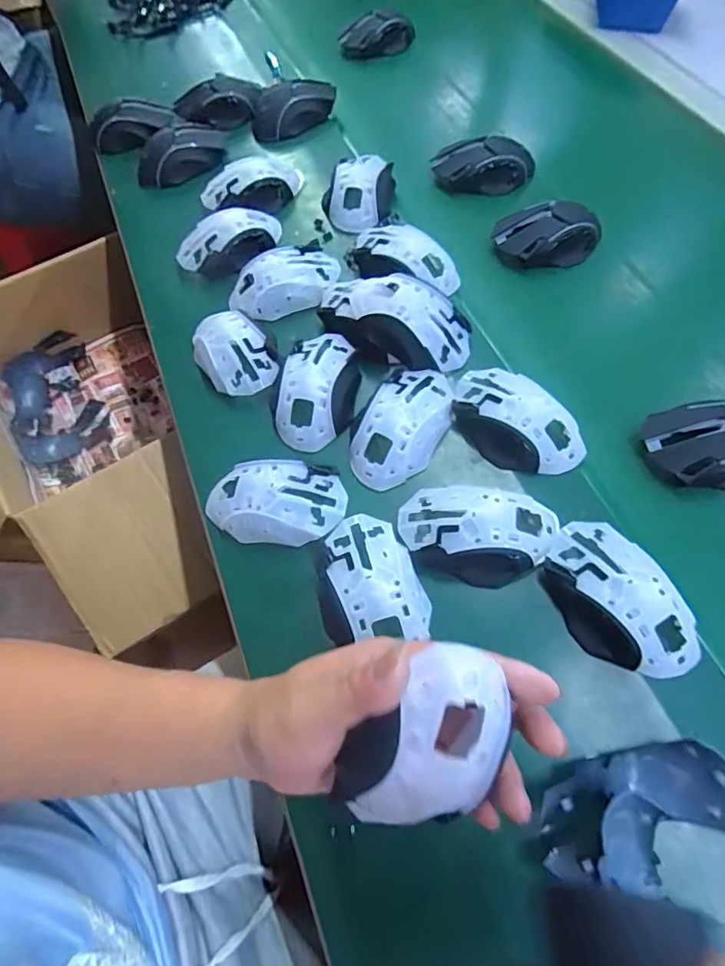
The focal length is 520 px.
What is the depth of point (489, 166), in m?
0.585
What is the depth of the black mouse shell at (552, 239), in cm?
54.3
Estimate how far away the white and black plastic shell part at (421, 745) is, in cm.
23.8
